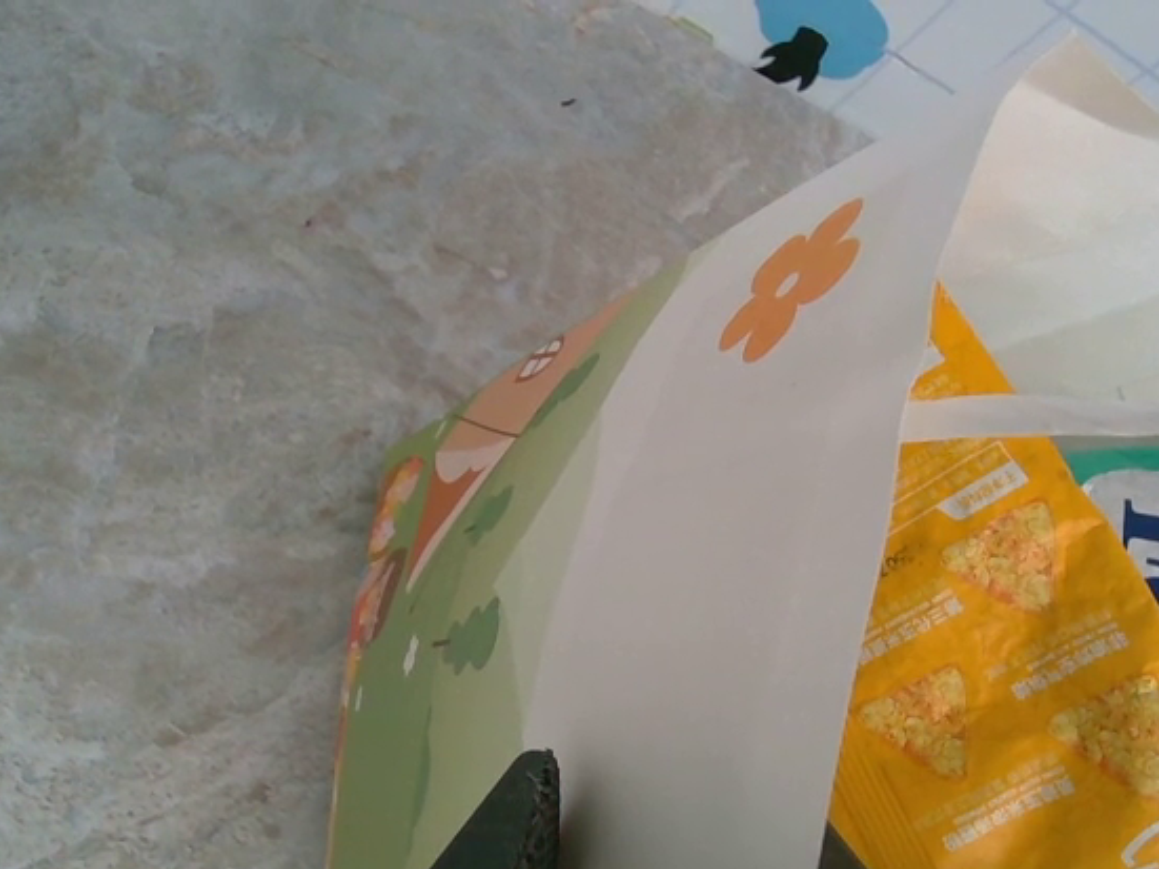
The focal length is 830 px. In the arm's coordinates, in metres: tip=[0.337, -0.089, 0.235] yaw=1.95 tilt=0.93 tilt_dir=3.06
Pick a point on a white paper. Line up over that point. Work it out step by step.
White paper: at (690, 630)
Where the gripper would land: (312, 787)
Error right in the image: about -0.004 m
Error up in the image: about 0.017 m
Image right, in the arm's axes = (cos(yaw), sin(yaw)) = (cos(1.95), sin(1.95)) = (-0.370, 0.929)
Image up, in the arm's axes = (-sin(yaw), cos(yaw)) = (-0.929, -0.370)
Move = error right * image right + error up * image up = -0.004 * (-0.370, 0.929) + 0.017 * (-0.929, -0.370) = (-0.014, -0.010) m
Goal = tip + move = (0.337, -0.089) + (-0.014, -0.010) = (0.323, -0.099) m
Distance to move = sqrt((-0.014)^2 + (-0.010)^2) = 0.017 m
Lined up before moving (within 0.02 m)? 0.017 < 0.02, so yes
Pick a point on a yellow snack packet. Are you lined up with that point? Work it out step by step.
Yellow snack packet: at (1019, 714)
Where the gripper would land: (312, 787)
Error right in the image: about 0.088 m
Error up in the image: about 0.012 m
Image right, in the arm's axes = (cos(yaw), sin(yaw)) = (cos(1.95), sin(1.95)) = (-0.370, 0.929)
Image up, in the arm's axes = (-sin(yaw), cos(yaw)) = (-0.929, -0.370)
Move = error right * image right + error up * image up = 0.088 * (-0.370, 0.929) + 0.012 * (-0.929, -0.370) = (-0.044, 0.077) m
Goal = tip + move = (0.337, -0.089) + (-0.044, 0.077) = (0.293, -0.012) m
Distance to move = sqrt((-0.044)^2 + 0.077^2) = 0.089 m
Lined up (within 0.02 m)? 0.089 >= 0.02, so no
